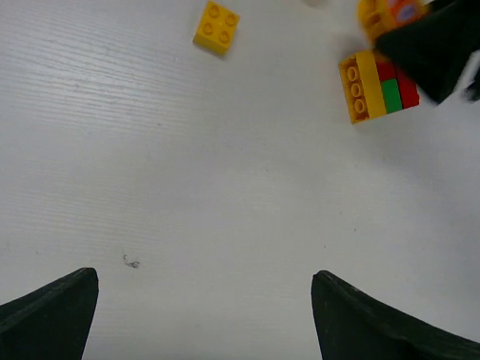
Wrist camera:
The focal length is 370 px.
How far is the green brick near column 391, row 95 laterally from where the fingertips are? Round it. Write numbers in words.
Right: seven inches
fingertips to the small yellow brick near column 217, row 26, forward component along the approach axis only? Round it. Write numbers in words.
Ten inches
